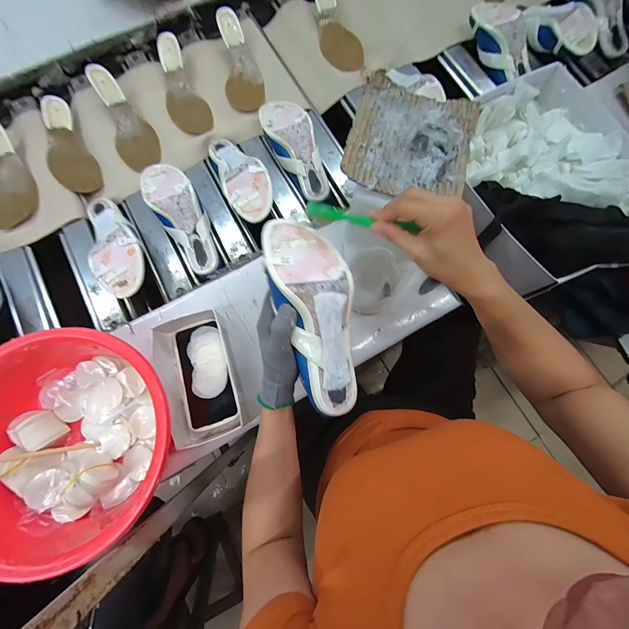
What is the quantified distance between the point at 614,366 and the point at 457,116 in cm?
135.2

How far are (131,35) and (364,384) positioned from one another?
1.292 m

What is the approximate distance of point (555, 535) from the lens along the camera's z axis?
0.634 ft

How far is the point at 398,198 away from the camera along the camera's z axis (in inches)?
11.69

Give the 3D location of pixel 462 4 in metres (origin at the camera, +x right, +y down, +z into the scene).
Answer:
(0.347, -0.725, 0.669)

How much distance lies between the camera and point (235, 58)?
0.648 m

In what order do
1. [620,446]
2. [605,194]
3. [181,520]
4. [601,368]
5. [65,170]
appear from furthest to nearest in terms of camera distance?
[601,368], [181,520], [65,170], [605,194], [620,446]

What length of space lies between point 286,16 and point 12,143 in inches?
26.92

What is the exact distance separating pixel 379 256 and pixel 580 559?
38.4 cm

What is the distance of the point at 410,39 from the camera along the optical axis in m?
0.695

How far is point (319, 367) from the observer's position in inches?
12.43

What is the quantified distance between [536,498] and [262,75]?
2.868 ft

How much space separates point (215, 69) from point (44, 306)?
0.617 m

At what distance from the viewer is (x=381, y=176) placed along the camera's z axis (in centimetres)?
36.9

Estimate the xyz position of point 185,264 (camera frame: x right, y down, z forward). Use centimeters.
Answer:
(-25.3, -9.9, 56.2)

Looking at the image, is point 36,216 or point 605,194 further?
point 36,216

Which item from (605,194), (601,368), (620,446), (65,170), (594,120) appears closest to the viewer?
(620,446)

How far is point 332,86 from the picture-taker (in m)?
0.658

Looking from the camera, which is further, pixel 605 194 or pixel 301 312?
pixel 605 194

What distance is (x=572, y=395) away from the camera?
315mm

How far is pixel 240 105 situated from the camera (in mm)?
643

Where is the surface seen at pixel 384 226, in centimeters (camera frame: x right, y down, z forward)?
(7.7, -9.6, 31.1)

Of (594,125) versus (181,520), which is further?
(181,520)
